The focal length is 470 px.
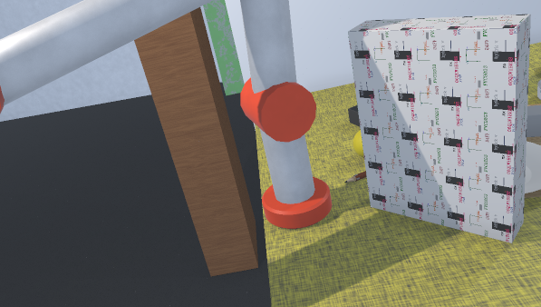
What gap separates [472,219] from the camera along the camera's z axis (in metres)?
0.68

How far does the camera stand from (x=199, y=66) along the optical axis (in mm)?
1671

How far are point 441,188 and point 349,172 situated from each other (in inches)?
9.24

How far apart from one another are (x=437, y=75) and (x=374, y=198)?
242 mm

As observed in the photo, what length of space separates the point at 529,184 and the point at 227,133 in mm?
1349

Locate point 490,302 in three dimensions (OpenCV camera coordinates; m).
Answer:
(0.259, 0.176, 0.582)

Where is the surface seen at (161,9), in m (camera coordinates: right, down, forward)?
(-0.134, -0.178, 0.575)

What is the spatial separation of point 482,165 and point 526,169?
0.22 metres

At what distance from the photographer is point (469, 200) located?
0.67 m

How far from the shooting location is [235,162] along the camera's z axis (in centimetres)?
202.4

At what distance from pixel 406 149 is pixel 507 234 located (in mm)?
170

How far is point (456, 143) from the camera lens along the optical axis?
25.24 inches

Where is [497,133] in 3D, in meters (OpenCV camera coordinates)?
(0.276, -0.025, 0.600)

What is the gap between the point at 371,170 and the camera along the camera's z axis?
0.75 meters

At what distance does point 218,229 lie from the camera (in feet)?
6.52

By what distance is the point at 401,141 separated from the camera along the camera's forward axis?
692 millimetres

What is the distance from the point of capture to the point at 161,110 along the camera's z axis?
173.4 centimetres
